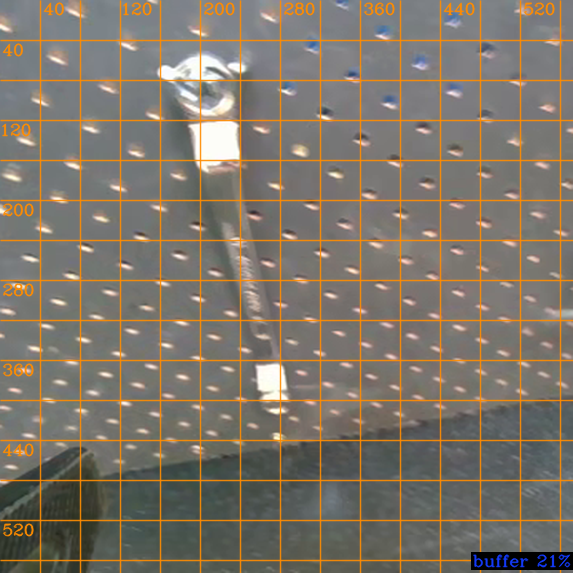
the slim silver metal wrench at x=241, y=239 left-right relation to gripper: Left
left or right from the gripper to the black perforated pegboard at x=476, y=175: Right
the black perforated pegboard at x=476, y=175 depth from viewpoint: 9 inches
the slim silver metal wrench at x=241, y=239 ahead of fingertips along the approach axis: 6 inches
